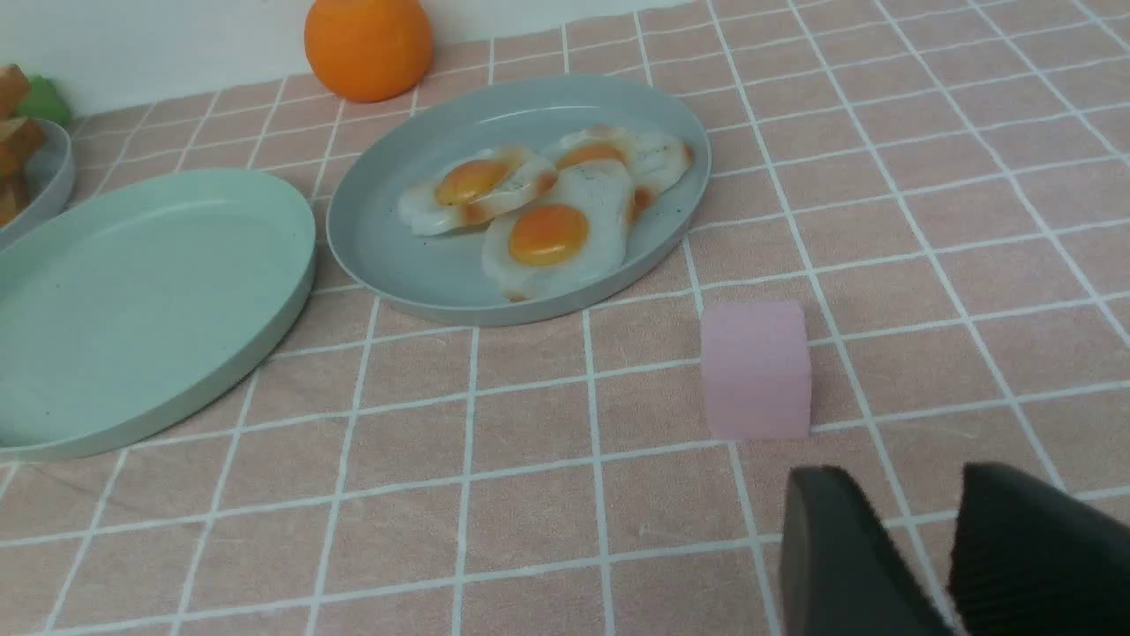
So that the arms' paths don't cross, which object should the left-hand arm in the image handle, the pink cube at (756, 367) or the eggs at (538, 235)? the eggs
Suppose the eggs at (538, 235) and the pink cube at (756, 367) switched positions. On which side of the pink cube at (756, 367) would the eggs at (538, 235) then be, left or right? right
